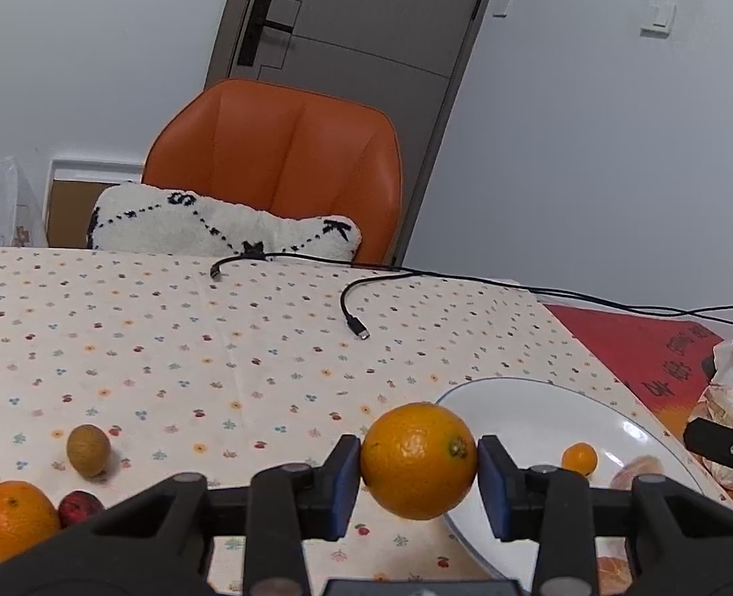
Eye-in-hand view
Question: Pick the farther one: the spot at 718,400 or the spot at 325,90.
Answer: The spot at 325,90

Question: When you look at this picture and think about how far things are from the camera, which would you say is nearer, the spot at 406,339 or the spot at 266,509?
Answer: The spot at 266,509

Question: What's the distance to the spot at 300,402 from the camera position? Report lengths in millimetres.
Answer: Approx. 325 millimetres

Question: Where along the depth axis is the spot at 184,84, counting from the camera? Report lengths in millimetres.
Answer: Approx. 1421 millimetres

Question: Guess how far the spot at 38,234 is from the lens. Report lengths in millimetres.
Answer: Approx. 1314 millimetres

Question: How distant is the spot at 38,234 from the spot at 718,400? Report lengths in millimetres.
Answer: Approx. 1705 millimetres

